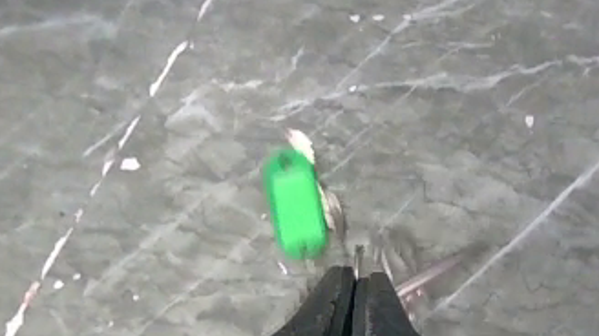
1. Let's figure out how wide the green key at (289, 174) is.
approximately 20 mm
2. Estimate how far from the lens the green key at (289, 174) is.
approximately 298 mm
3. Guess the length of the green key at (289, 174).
approximately 51 mm
